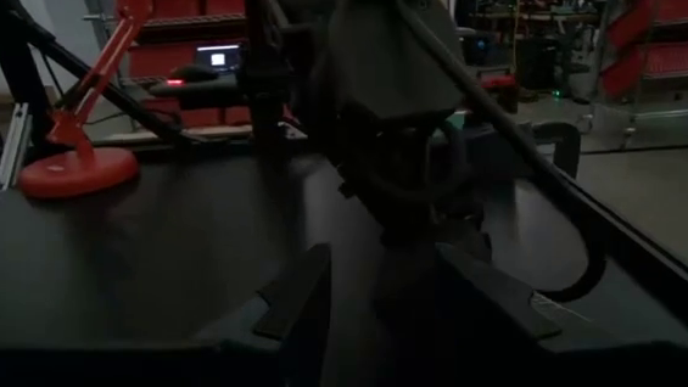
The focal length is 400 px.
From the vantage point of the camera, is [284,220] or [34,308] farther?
[284,220]

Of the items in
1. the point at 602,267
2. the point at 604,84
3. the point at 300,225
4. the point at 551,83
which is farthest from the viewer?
the point at 551,83

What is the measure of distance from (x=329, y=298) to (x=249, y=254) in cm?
29.6

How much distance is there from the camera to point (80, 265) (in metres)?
0.374

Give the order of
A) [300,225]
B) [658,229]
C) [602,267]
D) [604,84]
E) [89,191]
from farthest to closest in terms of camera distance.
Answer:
[604,84] > [658,229] > [89,191] > [300,225] > [602,267]

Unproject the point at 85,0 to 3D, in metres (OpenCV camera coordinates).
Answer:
(-2.950, -2.205, 4.437)

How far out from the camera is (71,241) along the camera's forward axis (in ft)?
1.370

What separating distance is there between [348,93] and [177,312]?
0.789 feet

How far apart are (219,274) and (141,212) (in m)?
0.183

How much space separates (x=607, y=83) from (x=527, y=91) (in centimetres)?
89.0

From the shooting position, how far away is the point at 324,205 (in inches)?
18.23

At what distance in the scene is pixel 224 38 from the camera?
7.882ft

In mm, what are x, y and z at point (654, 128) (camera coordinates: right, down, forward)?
(2275, -477, 2886)

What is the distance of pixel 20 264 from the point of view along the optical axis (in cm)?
38.1

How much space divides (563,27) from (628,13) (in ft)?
4.888

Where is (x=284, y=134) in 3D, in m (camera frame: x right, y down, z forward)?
(-0.097, -0.096, 0.646)

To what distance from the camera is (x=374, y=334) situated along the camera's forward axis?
0.278m

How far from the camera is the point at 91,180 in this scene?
20.57 inches

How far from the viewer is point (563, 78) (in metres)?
3.810

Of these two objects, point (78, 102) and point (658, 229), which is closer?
point (78, 102)

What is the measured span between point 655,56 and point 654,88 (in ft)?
0.817

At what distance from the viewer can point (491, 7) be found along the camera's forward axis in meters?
4.413

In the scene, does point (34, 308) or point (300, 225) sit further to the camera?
point (300, 225)
